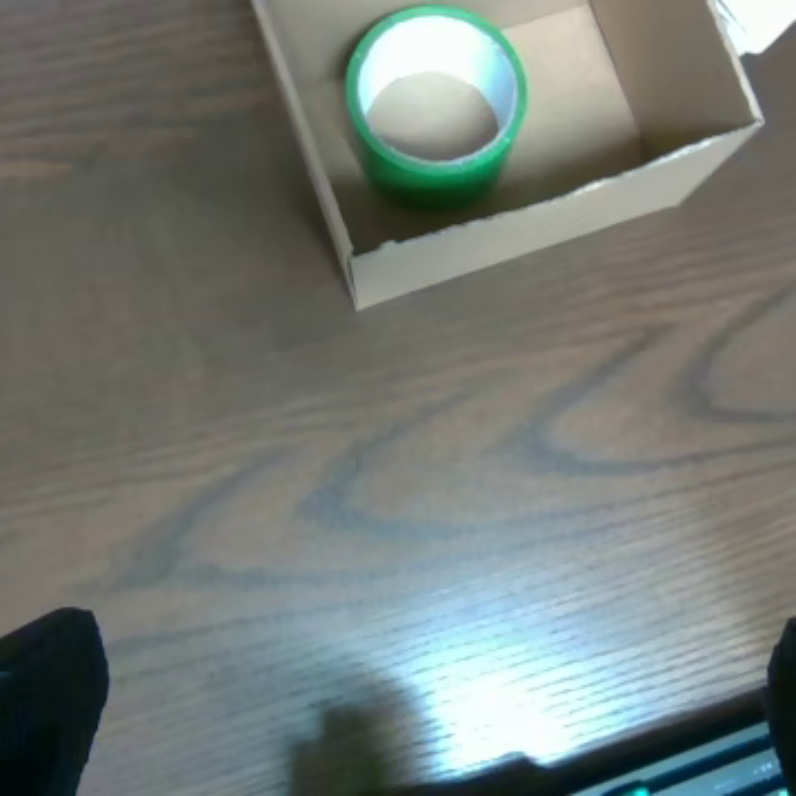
(1) What movement along the gripper's own three axes takes its tips to the box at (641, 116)? I need it in mm. No need to be exact.
Solution: right: 118; up: 36; forward: 363
(2) Approach-axis distance from fingertips to the tape roll, please. I need it in mm. No need to be exact. Number only.
Solution: 353
(3) how far is the tape roll off the gripper line vertically in the hand cam
I need it in mm. No need to be exact.
Solution: up: 75
